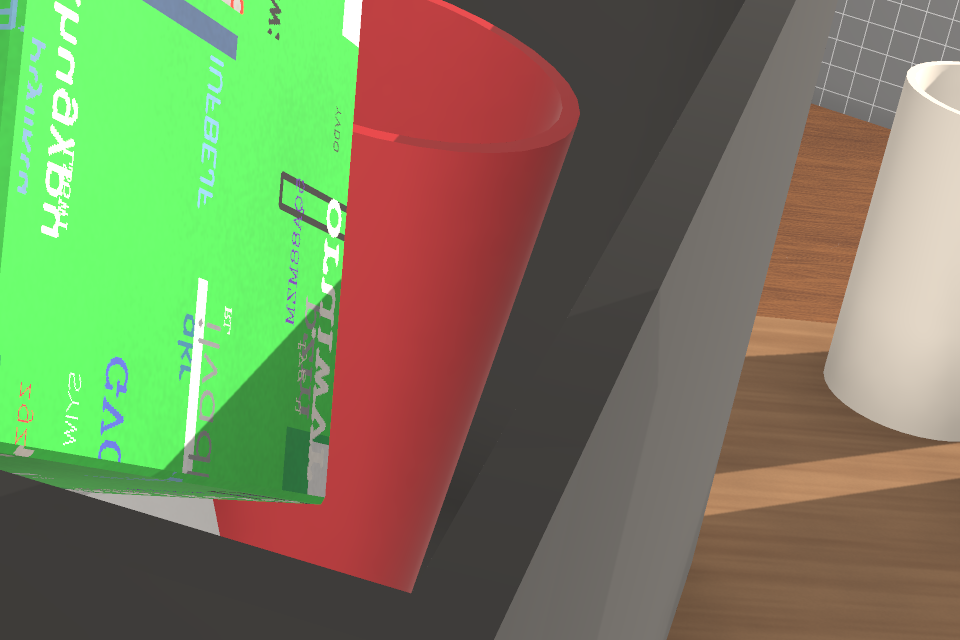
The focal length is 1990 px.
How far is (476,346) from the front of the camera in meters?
0.320

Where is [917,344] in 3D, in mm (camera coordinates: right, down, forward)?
(144, 8, 655)

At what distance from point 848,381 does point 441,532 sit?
18.5 cm

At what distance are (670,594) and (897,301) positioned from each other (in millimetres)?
217

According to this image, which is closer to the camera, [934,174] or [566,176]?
[566,176]

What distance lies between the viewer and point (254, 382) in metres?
0.208

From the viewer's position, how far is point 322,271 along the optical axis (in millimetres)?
225

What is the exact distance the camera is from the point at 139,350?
184 millimetres

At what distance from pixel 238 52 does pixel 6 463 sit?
5.0 cm

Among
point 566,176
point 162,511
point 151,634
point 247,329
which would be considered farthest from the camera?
point 566,176

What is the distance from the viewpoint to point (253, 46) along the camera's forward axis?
0.206 m

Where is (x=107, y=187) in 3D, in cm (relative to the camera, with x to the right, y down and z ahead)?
(-3.3, -1.2, 17.7)

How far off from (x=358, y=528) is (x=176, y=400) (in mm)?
136

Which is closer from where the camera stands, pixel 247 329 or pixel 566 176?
pixel 247 329

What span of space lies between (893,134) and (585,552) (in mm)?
477

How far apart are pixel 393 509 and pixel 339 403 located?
0.090ft

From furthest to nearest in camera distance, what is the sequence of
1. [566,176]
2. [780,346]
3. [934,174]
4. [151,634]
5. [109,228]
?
1. [780,346]
2. [934,174]
3. [566,176]
4. [109,228]
5. [151,634]

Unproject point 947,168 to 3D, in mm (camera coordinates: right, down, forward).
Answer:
(149, -48, 631)

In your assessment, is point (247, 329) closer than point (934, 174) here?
Yes

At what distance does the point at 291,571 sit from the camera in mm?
147

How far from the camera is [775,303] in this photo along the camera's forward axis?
2.404 metres

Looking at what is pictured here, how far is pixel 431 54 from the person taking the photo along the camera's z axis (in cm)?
35.2

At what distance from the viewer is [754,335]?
71.7 centimetres
